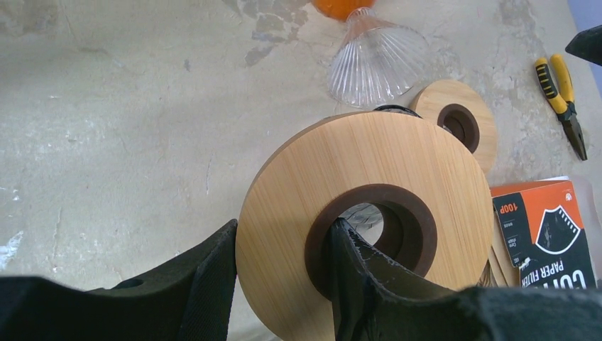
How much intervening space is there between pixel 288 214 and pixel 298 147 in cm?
2.8

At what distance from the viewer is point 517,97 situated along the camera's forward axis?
1.393 ft

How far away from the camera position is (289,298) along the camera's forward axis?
0.134 meters

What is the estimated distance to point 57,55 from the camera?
0.231 m

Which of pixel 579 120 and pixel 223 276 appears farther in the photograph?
pixel 579 120

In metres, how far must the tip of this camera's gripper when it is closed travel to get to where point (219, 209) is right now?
0.127

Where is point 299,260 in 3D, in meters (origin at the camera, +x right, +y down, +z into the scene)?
(-0.003, 0.037, 0.130)

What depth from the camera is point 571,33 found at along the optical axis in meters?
0.504

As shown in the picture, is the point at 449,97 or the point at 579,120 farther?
the point at 579,120

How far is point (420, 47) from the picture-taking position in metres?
0.372

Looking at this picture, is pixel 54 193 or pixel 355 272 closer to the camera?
pixel 355 272

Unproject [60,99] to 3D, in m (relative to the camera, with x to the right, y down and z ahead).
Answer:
(-0.185, -0.056, 0.227)

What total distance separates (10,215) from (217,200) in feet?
0.451

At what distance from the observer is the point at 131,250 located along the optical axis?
229 mm

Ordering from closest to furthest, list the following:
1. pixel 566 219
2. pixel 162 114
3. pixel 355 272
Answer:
1. pixel 355 272
2. pixel 162 114
3. pixel 566 219

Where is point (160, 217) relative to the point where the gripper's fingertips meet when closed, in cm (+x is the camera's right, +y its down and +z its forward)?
(-10.7, 1.0, 9.2)

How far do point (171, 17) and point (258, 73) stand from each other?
0.089 m

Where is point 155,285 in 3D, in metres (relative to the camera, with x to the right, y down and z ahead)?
(-0.035, 0.026, 0.071)

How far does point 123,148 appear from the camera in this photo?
23.8cm

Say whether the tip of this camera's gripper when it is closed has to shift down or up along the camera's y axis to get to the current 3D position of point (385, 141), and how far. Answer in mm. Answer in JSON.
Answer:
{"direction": "up", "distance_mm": 37}

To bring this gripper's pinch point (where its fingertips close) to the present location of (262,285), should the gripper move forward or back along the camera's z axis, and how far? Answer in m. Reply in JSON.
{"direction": "back", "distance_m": 0.018}

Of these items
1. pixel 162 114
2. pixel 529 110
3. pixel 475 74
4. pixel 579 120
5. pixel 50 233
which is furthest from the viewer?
pixel 579 120

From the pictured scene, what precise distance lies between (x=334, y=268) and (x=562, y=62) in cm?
53.2

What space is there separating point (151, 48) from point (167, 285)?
0.248 meters

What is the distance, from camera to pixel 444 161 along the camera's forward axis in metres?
0.131

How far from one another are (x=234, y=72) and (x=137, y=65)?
0.080 meters

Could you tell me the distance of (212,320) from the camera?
3.70 inches
